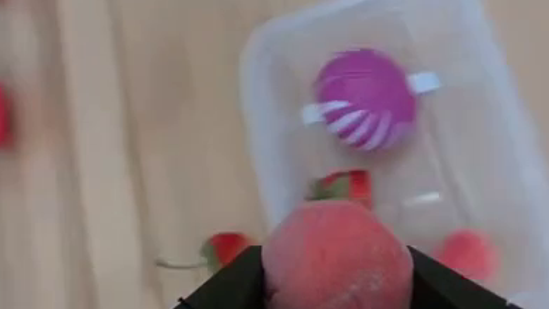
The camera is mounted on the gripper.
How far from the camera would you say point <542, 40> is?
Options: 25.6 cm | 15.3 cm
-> 25.6 cm
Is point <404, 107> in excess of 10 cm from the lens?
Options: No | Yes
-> Yes
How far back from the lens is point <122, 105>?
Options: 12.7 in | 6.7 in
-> 12.7 in
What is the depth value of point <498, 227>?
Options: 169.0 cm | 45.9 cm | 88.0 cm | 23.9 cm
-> 23.9 cm
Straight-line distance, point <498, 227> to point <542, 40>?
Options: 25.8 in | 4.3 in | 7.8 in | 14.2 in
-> 4.3 in
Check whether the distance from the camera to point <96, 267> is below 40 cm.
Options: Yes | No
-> Yes
